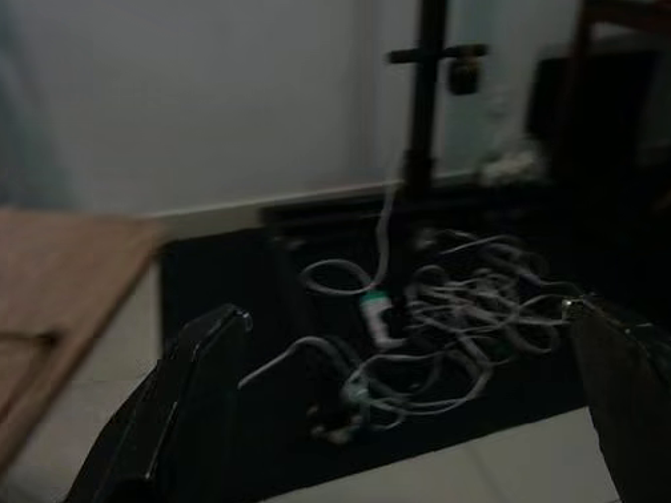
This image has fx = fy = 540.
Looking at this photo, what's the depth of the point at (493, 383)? Approximately 110.8 cm
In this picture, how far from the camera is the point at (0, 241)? Approximately 37.3 cm
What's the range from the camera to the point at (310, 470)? Approximately 98.2 cm
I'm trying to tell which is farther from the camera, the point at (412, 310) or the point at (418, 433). The point at (412, 310)
